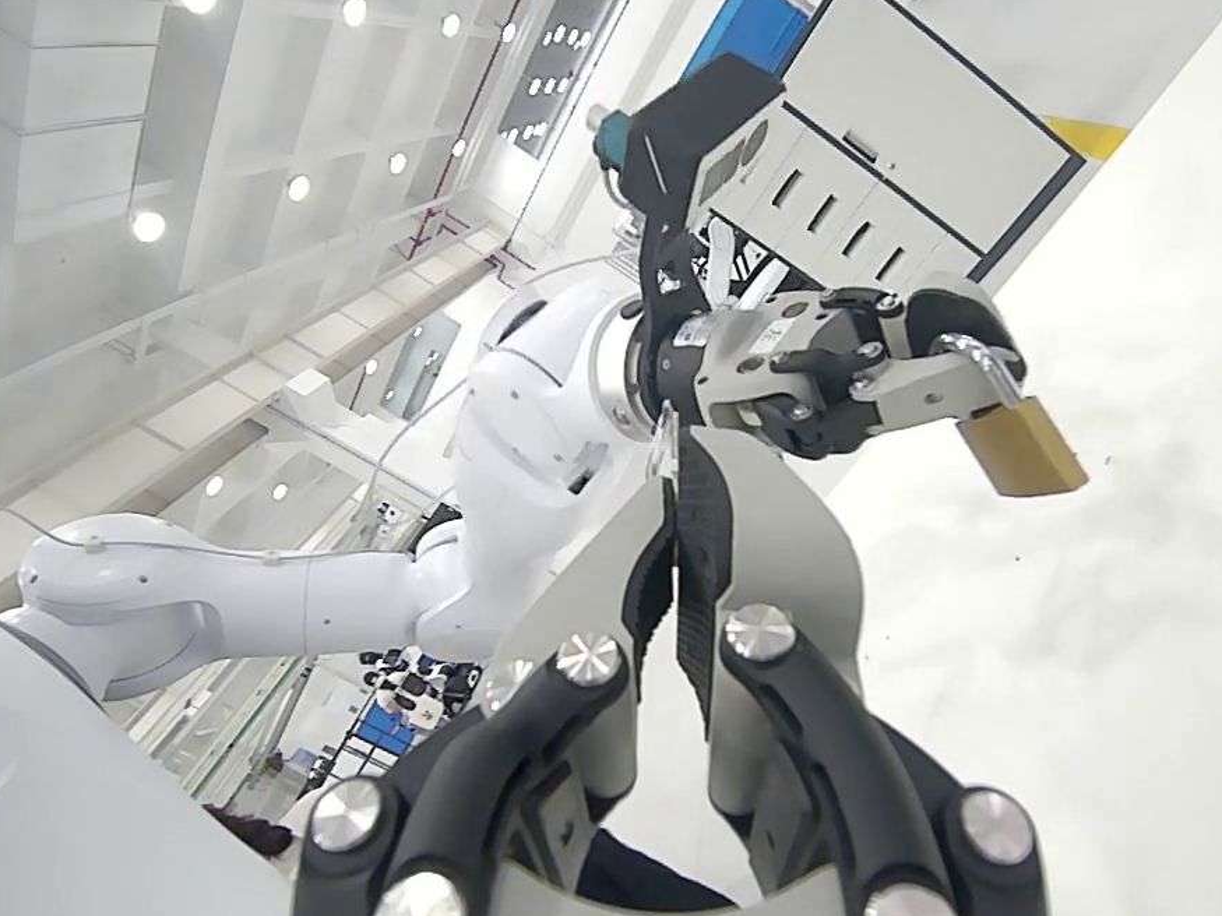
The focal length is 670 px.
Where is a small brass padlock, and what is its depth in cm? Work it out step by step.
Pixel: (1028, 453)
Endpoints: (966, 441), (1033, 398)
Span in the image = √((1033 - 966)² + (441 - 398)²) = 80 px
Actual span ≈ 2.7 cm
Depth = focal length × actual span / span in the image = 670 × 2.7 / 80 = 22.6 cm
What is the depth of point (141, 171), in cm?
336.3
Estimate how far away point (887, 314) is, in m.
0.25
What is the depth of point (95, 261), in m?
3.31
